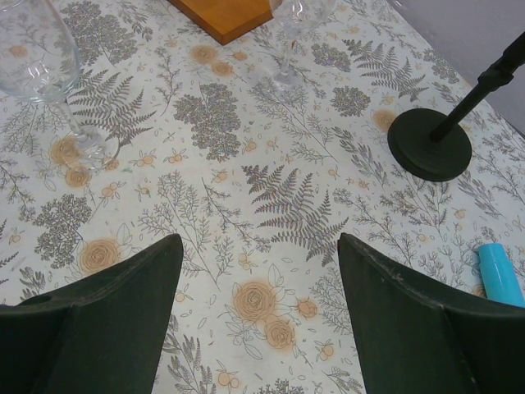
1. Which direction and how far sideways to align the fingertips with the black microphone stand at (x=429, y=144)? In millimeters, please.
224 to the right
2. Relative to the gripper, how far over to the left or right is the blue cylinder? In millimeters, please.
261 to the right
3. How far are the fingers' ends from the patterned cloth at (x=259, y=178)? In millimeters, please. Digits only.
257
4. What forward advance puts the fingertips level with the blue cylinder? In millimeters, please. Digits only.
76
